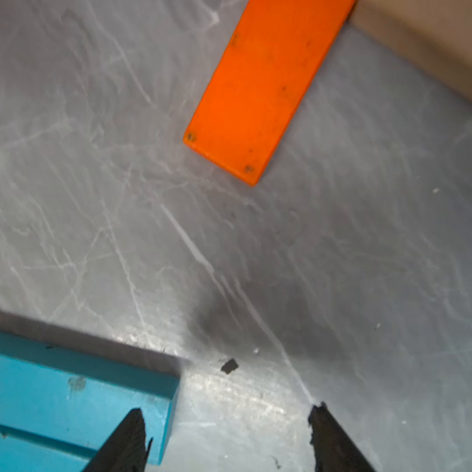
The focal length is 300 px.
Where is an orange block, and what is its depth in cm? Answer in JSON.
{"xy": [287, 31], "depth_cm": 9.3}
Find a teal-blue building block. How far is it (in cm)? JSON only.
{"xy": [52, 391], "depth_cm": 11.7}
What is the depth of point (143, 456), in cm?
9.3
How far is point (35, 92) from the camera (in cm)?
11.5
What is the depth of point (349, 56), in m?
0.105
